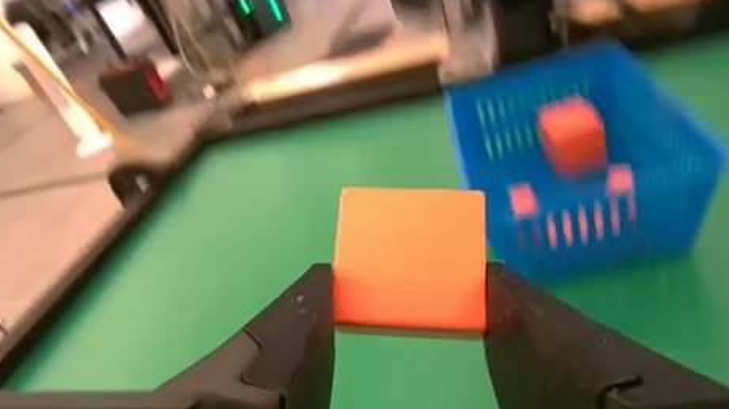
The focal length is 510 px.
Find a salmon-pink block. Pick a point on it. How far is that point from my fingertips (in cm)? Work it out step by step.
Where the fingertips would meet: pixel (405, 296), depth ~ 11.0 cm
Salmon-pink block: pixel (411, 247), depth ~ 11.5 cm
Forward = object depth - fingertip depth = 11.5 - 11.0 = 0.5 cm
Right of the fingertips ~ 0.2 cm
Down from the fingertips ~ -1.0 cm
Straight-line distance = sqrt(forward**2 + right**2 + down**2) = sqrt(0.5**2 + 0.2**2 + (-1.0)**2) = 1.1 cm
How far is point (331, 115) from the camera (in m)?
0.530
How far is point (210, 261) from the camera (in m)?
0.398
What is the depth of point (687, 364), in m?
0.210
